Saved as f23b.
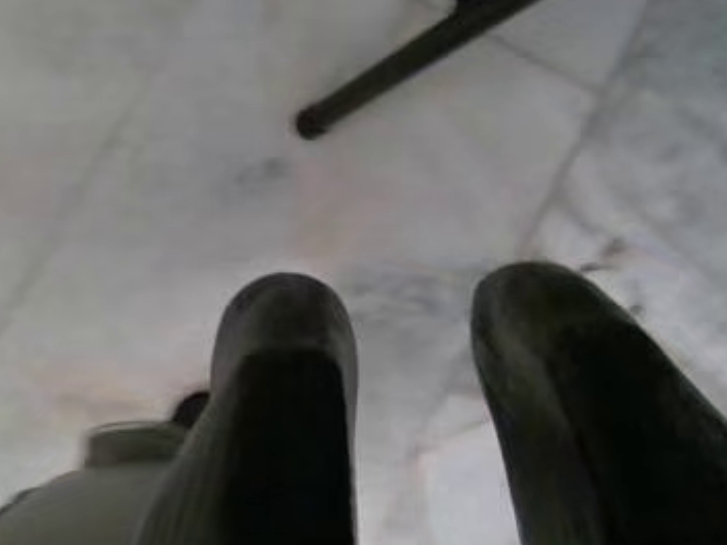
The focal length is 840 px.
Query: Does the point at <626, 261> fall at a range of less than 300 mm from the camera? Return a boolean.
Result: False
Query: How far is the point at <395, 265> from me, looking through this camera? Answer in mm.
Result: 652 mm
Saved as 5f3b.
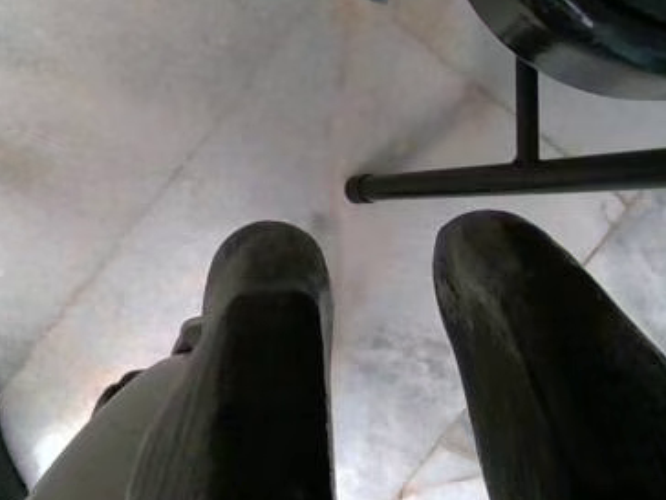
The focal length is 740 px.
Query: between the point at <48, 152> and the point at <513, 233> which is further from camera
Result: The point at <48, 152>
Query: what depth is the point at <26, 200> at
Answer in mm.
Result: 621 mm
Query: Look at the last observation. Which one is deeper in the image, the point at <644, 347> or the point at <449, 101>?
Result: The point at <449, 101>
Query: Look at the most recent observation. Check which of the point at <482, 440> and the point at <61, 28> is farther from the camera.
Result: The point at <61, 28>
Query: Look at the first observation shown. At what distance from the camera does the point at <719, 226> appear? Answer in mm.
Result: 684 mm
